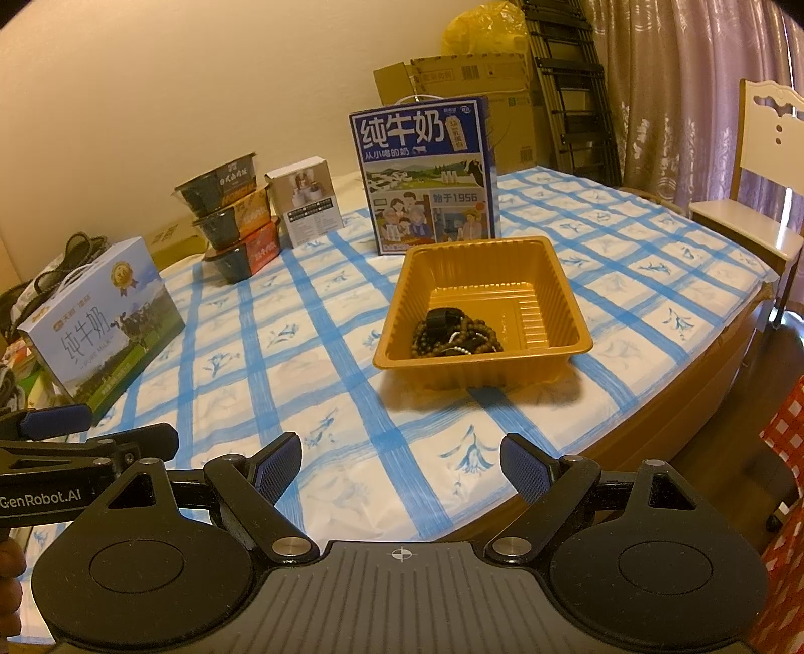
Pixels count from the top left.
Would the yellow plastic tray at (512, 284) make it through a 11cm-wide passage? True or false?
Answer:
false
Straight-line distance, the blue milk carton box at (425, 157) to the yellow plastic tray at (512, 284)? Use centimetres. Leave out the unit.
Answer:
25.3
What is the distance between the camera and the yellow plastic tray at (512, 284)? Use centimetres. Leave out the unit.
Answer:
54.0
